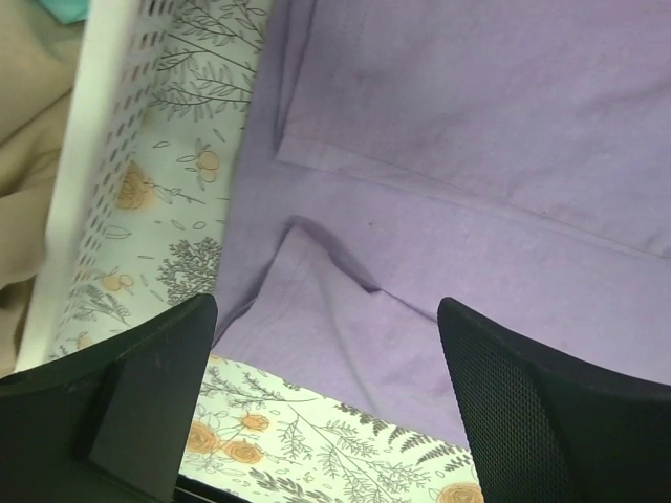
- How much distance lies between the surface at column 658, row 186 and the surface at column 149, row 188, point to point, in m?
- My estimate is 0.244 m.
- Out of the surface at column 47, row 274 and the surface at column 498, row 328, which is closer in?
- The surface at column 498, row 328 is in front.
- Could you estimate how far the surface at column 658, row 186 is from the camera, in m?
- I'd estimate 0.184 m.
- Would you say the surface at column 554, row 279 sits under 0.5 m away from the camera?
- Yes.
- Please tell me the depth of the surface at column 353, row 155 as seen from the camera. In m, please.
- Roughly 0.191 m.
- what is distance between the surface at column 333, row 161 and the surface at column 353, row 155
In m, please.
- 0.010 m
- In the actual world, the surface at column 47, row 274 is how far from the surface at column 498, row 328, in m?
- About 0.144 m, straight-line.
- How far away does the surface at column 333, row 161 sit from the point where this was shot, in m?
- Estimated at 0.193 m.
